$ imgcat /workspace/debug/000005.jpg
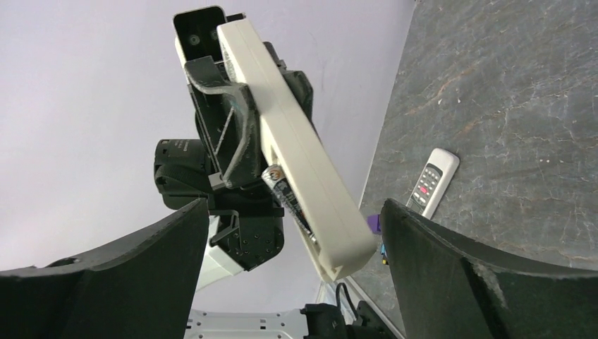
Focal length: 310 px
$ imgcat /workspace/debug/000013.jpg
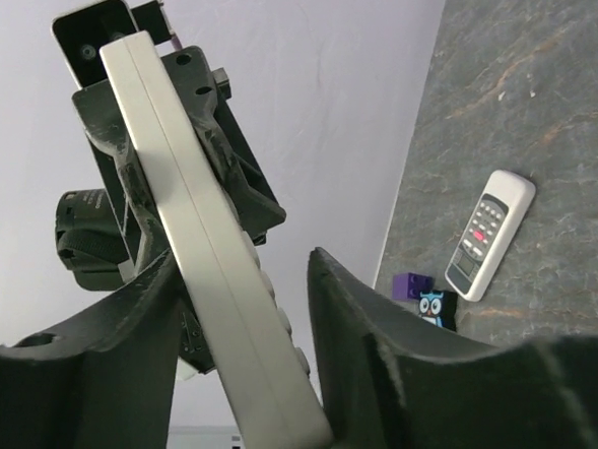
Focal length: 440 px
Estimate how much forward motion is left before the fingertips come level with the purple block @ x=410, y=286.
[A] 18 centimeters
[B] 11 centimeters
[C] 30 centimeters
[A] 18 centimeters
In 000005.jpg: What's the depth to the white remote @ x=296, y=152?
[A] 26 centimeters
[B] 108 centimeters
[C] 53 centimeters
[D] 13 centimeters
[D] 13 centimeters
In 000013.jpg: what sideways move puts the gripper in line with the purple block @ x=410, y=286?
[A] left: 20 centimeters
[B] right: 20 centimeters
[B] right: 20 centimeters
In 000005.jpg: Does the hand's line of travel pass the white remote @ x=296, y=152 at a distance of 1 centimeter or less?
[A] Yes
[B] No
[B] No
